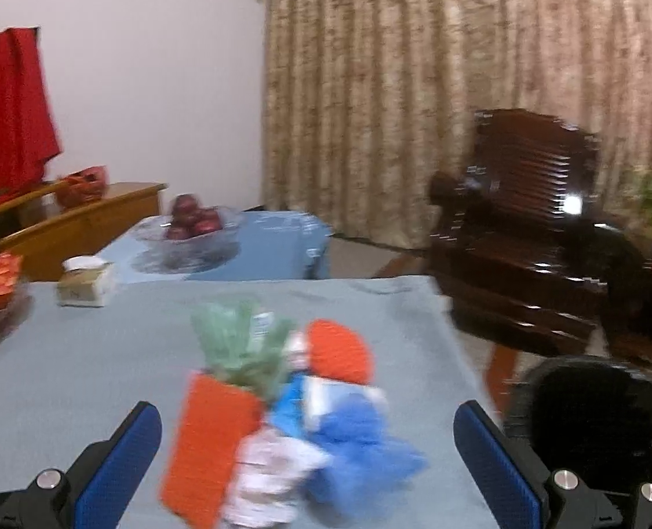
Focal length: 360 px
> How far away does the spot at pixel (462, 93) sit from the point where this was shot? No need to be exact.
182 centimetres.
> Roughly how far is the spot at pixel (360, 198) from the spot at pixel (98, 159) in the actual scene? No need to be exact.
166 centimetres.
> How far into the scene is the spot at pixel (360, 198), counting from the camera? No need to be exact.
242 centimetres.
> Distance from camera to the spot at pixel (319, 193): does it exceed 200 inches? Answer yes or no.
No.
